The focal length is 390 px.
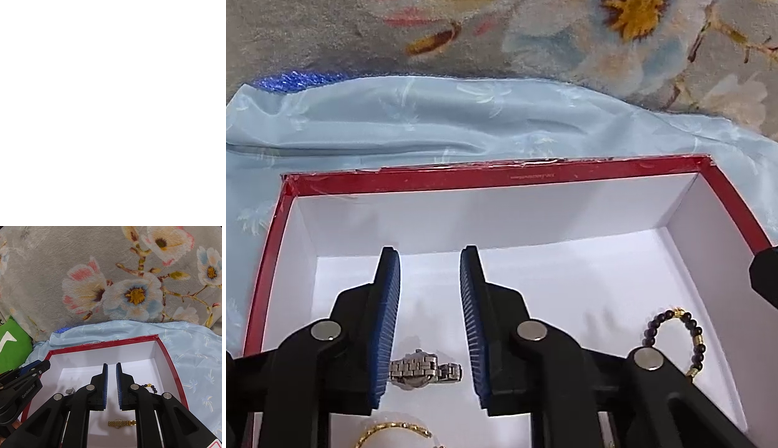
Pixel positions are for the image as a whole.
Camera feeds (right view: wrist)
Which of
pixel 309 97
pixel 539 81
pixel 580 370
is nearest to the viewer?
pixel 580 370

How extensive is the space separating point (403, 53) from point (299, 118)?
0.120 metres

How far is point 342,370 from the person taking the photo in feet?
0.230

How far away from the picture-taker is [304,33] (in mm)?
286

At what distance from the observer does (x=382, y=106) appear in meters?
0.325

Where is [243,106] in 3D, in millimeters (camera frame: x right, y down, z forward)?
(-247, -108, 296)

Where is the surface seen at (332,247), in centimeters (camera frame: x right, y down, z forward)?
(-12.4, 2.0, 26.6)

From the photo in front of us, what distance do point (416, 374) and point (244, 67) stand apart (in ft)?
1.066

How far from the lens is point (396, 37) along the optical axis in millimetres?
310

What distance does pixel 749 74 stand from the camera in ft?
1.247

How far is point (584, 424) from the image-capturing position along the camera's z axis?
58 mm

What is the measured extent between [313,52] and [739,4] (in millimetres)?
444

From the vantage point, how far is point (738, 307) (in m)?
0.262

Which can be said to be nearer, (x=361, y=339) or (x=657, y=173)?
(x=361, y=339)

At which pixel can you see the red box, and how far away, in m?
[278,227], 0.194 m

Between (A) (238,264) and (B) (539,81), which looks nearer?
(A) (238,264)

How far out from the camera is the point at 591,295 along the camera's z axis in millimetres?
295

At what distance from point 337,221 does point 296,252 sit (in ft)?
0.123
